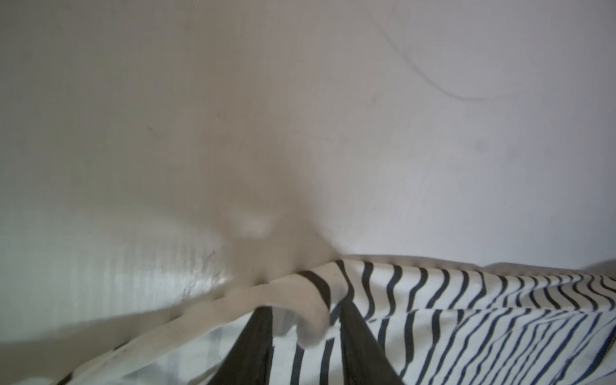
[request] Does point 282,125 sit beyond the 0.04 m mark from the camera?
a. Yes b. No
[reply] a
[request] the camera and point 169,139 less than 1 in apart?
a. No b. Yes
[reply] a
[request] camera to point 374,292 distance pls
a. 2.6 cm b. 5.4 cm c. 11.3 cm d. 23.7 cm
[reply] c
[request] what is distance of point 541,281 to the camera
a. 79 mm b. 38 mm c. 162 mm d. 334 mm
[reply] c
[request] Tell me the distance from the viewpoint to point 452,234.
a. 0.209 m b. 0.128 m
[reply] b
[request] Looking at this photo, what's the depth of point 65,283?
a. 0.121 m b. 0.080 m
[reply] b
